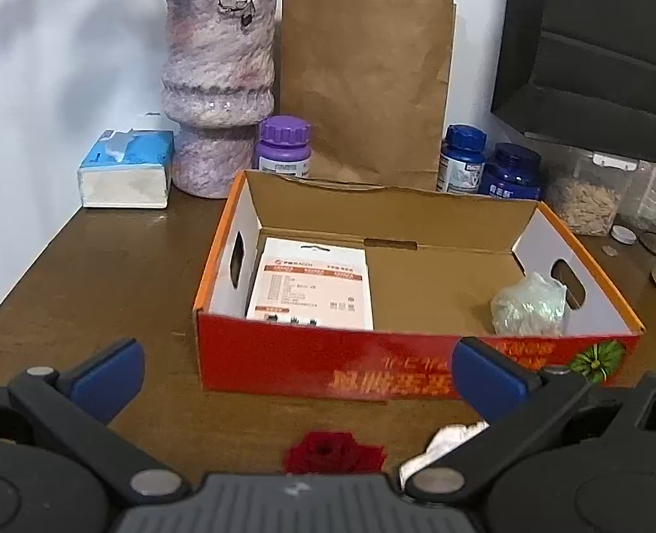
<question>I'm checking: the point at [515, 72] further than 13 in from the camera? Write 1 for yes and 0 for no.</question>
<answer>1</answer>
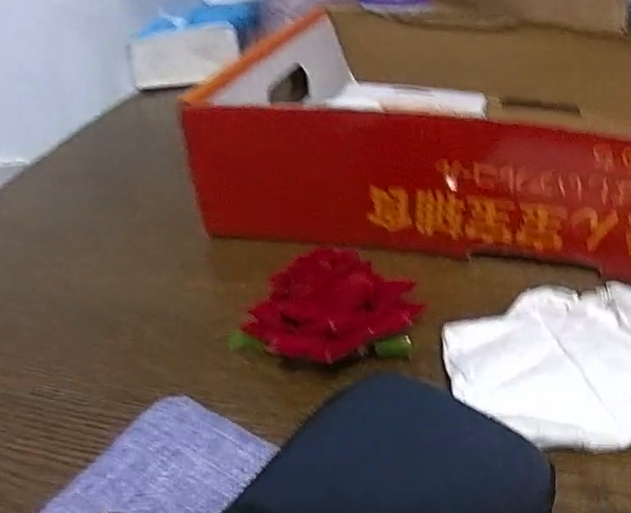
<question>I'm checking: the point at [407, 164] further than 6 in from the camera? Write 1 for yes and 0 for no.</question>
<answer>1</answer>
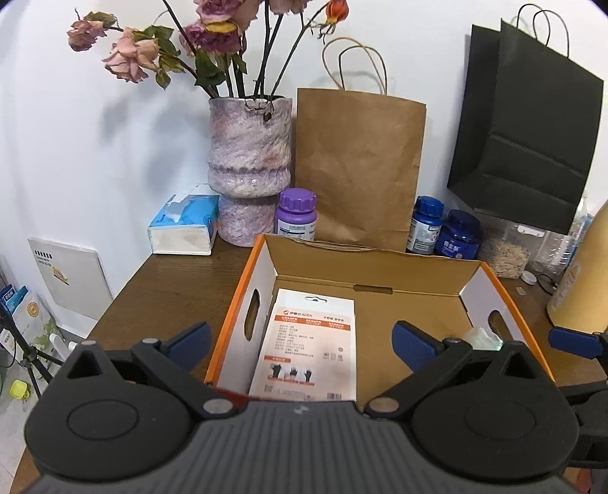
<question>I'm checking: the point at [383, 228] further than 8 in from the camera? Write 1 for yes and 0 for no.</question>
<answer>1</answer>
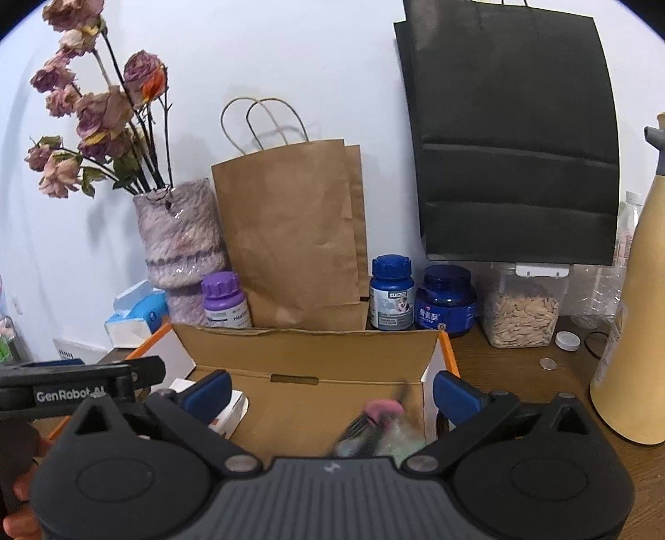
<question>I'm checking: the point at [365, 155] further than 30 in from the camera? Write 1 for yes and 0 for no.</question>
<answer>0</answer>
